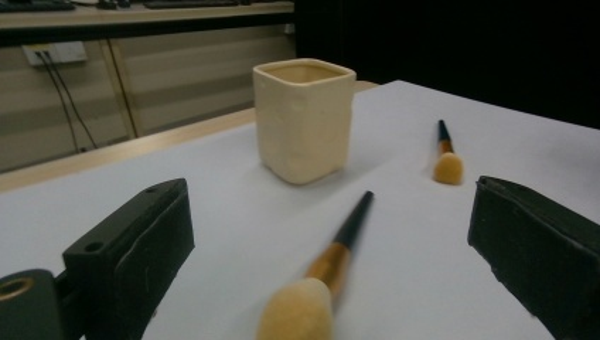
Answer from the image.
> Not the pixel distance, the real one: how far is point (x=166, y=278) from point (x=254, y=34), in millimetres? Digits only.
1715
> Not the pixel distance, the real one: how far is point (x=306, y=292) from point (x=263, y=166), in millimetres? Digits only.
200
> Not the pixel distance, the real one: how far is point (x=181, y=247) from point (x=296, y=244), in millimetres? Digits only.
175
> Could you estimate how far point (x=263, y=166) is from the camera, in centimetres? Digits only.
35.1
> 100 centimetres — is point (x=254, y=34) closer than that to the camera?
nope
